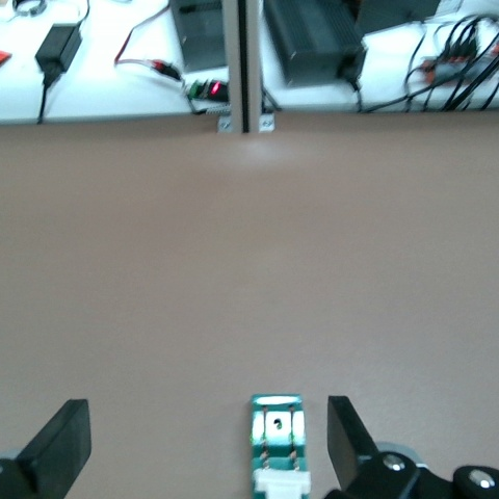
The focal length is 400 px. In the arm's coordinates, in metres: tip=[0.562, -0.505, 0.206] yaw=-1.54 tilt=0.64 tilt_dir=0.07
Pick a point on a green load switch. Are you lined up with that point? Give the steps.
Green load switch: pixel (277, 440)
Spot straight below the gripper: (235, 454)
Gap right in the picture ≈ 0.034 m
Gap up in the picture ≈ 0.005 m
Picture right, in the arm's axes = (cos(yaw), sin(yaw)) = (cos(-1.54), sin(-1.54)) = (0.031, -1.000)
Picture up, in the arm's axes = (-sin(yaw), cos(yaw)) = (1.000, 0.031)
Move = gap right × picture right + gap up × picture up = 0.034 × (0.031, -1.000) + 0.005 × (1.000, 0.031) = (0.006, -0.034) m
New position = tip + move = (0.562, -0.505) + (0.006, -0.034) = (0.568, -0.539) m
Length of the move = √(0.006² + (-0.034)²) = 0.035 m
Lined up (within 0.02 m)? 0.035 ≥ 0.02, so no
